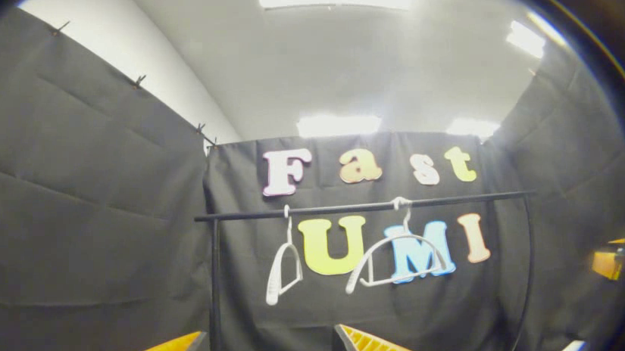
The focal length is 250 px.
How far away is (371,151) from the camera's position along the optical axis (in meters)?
1.554

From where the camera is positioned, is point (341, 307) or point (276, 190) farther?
point (276, 190)

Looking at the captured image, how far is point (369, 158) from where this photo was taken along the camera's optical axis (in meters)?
1.522

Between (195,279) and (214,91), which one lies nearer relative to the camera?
(195,279)

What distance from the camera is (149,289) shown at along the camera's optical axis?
657mm

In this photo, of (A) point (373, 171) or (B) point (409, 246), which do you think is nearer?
(B) point (409, 246)

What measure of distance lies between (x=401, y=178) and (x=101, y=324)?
1650 mm

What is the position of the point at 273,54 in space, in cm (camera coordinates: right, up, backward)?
(-33.9, 153.9, -235.0)

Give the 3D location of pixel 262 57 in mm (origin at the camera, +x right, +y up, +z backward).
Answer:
(-469, 1511, -2376)

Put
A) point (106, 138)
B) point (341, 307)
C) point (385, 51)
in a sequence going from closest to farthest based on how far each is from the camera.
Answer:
point (106, 138), point (341, 307), point (385, 51)

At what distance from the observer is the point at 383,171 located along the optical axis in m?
1.467

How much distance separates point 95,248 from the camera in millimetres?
500

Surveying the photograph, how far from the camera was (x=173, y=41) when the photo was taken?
1.900 m

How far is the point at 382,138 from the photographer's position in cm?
163.3

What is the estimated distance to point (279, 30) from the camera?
6.730 ft

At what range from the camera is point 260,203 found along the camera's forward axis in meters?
1.306

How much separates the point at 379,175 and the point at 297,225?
61.9cm

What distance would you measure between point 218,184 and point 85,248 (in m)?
0.926

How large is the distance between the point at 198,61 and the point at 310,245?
2508 millimetres

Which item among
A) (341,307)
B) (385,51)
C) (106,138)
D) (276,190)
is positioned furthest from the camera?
(385,51)

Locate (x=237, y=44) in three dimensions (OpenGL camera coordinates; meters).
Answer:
(-0.685, 1.624, -2.143)

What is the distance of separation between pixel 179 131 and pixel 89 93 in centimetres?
68.5

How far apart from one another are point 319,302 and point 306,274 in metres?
0.155
